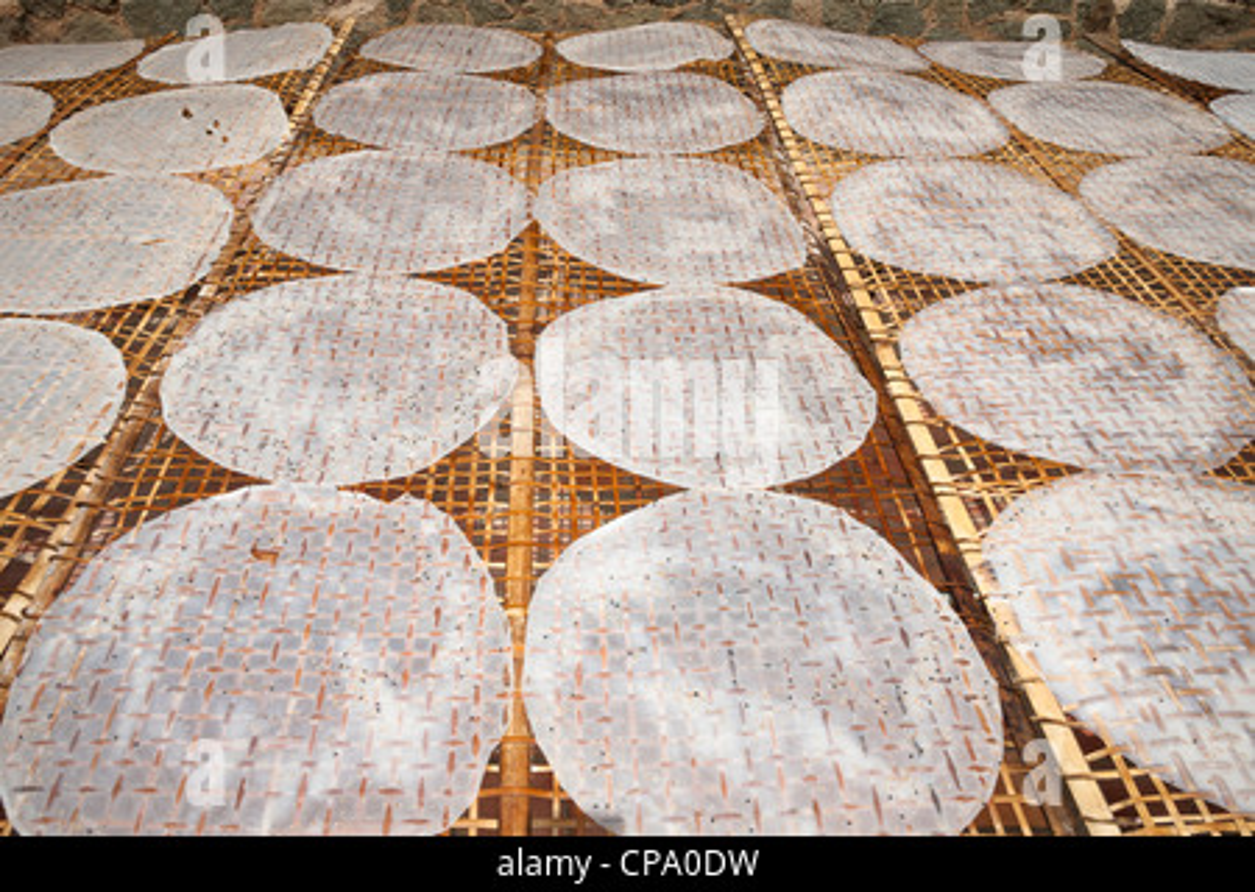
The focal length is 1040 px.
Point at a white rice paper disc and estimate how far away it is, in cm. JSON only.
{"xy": [754, 675], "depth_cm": 106.1}
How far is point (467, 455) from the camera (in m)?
1.29
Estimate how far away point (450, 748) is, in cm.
99.4
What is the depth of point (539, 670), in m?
1.06
